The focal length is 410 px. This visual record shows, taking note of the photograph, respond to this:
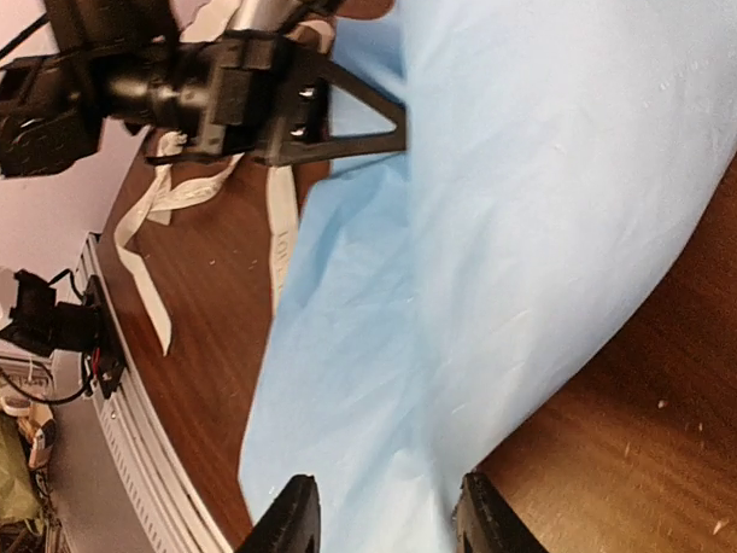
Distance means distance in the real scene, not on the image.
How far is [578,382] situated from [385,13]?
0.30 meters

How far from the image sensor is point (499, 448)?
17.8cm

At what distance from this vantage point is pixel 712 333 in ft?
0.43

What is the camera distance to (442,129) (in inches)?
6.07

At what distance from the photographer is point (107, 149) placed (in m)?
0.54

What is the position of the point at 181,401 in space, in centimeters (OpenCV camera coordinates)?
(-16.9, 11.2, 33.1)

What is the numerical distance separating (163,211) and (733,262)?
48.7cm

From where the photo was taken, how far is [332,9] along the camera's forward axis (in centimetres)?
20.3

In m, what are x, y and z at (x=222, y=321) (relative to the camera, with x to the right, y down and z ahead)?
(-0.118, 0.036, 0.315)

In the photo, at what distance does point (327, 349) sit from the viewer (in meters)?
0.23

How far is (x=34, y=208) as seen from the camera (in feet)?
1.65

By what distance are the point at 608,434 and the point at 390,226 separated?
155mm

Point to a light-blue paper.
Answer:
(532, 228)

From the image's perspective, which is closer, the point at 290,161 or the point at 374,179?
the point at 290,161

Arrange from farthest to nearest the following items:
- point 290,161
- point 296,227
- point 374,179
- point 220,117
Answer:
point 296,227
point 374,179
point 290,161
point 220,117

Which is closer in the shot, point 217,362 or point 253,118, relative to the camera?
point 253,118

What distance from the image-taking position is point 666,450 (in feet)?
0.44

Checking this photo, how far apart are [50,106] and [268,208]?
17.8 cm
